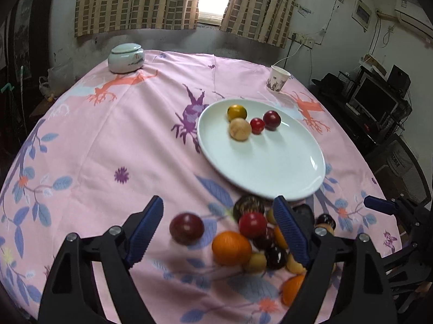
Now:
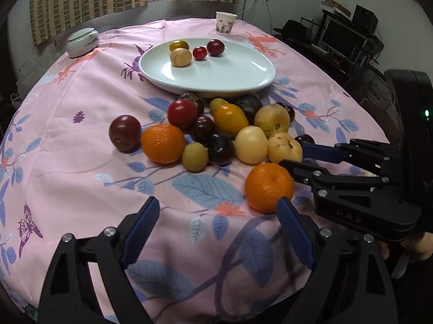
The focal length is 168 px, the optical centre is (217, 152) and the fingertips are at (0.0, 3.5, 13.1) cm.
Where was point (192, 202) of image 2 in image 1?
[242, 298]
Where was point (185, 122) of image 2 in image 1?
[255, 235]
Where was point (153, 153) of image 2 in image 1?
[219, 262]
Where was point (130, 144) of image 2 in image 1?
[192, 243]
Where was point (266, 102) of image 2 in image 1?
[312, 205]
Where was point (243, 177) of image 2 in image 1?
[283, 280]
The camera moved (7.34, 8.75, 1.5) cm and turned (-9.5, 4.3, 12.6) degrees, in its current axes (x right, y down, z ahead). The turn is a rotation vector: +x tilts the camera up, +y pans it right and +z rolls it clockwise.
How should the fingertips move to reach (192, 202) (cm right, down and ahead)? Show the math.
In image 1: (242, 298)
Lens distortion: too large to triangulate
Depth ≈ 14.9 cm
Right of the camera ≈ -2.3 cm
Down from the camera ≈ 4.6 cm
From the fingertips = (right, down, depth) - fingertips = (-2.3, 4.6, 14.9) - (0.0, 3.5, 13.1) = (-2.3, 1.1, 1.8) cm
Would the fingertips close on that exact spot? maybe
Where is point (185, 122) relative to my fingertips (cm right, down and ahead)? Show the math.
In image 1: (255, 235)
Lens distortion: too large to triangulate
Depth ≈ 17.2 cm
Right of the camera ≈ -3.4 cm
Down from the camera ≈ -3.2 cm
From the fingertips = (right, down, depth) - fingertips = (-3.4, -3.2, 17.2) - (0.0, 3.5, 13.1) = (-3.4, -6.7, 4.1) cm
Would the fingertips close on that exact spot? no
